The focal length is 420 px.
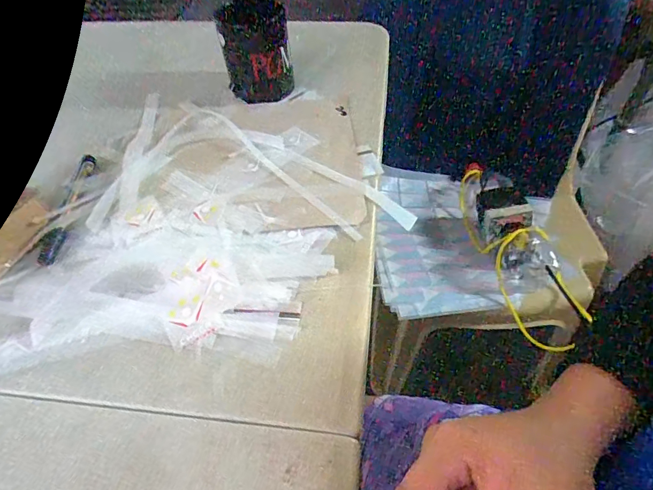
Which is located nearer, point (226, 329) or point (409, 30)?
point (226, 329)

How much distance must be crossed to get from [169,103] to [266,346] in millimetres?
371

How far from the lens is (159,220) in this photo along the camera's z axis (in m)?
0.40

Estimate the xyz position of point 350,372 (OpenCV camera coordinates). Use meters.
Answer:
(0.017, 0.093, 0.305)

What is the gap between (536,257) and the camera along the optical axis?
2.152ft

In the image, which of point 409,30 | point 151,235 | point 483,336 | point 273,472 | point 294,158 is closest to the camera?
point 273,472

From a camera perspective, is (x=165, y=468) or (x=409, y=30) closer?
(x=165, y=468)

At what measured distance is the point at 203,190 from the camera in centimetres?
42.6

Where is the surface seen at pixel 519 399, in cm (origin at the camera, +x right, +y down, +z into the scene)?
(32.9, 26.4, 71.6)

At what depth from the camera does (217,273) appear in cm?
33.3

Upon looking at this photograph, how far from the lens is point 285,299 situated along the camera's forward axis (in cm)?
34.0

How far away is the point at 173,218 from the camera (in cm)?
40.4

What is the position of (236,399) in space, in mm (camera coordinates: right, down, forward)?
(-63, 108, 294)

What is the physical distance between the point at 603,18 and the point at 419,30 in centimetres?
37.8

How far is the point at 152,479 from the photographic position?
0.877 ft

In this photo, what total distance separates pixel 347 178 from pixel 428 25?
0.30m

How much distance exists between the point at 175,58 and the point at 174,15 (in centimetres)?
9.7

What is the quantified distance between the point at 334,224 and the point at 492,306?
40.7cm

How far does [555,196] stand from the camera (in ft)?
2.80

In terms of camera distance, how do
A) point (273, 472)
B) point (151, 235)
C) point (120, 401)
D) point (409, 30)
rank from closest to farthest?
point (273, 472) < point (120, 401) < point (151, 235) < point (409, 30)

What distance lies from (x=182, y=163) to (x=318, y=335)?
259 millimetres

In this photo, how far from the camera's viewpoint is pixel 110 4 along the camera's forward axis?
676 millimetres
